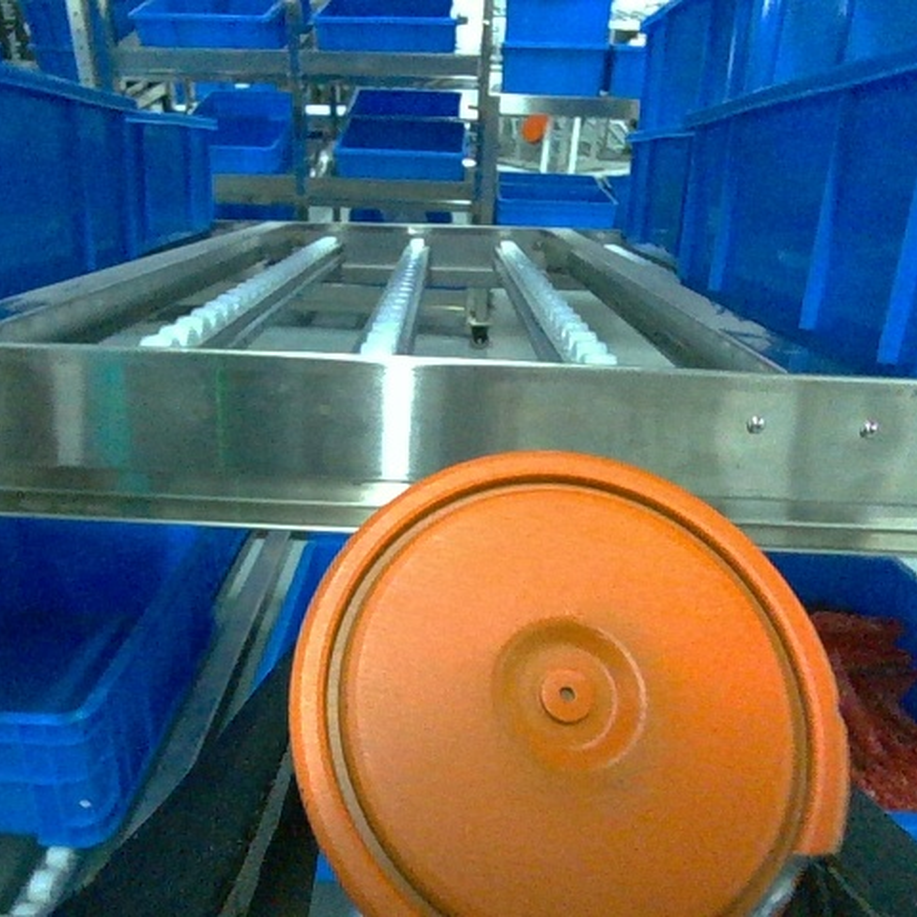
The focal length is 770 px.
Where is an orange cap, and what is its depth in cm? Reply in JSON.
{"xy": [566, 702], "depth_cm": 6.5}
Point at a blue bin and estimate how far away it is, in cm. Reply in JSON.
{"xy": [845, 201], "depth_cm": 45.6}
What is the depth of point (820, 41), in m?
0.684
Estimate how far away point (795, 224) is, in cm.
53.3
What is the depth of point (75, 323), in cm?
55.8
